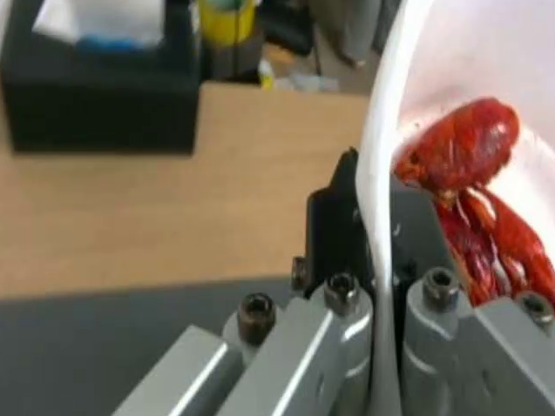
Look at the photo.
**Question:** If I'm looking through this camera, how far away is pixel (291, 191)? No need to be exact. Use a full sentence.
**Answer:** Looking through the camera, pixel (291, 191) is about 59 centimetres away.

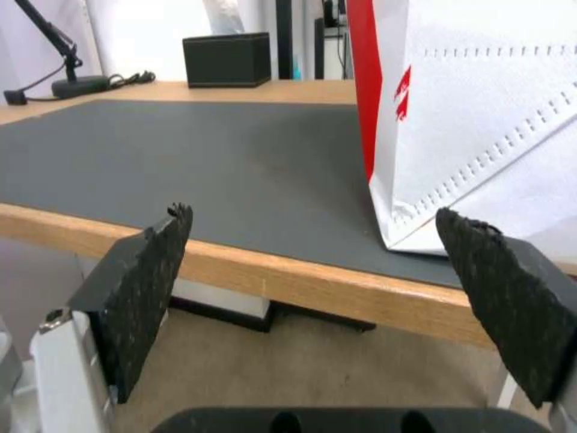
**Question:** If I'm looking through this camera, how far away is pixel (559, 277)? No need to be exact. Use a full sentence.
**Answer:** Looking through the camera, pixel (559, 277) is about 8 centimetres away.

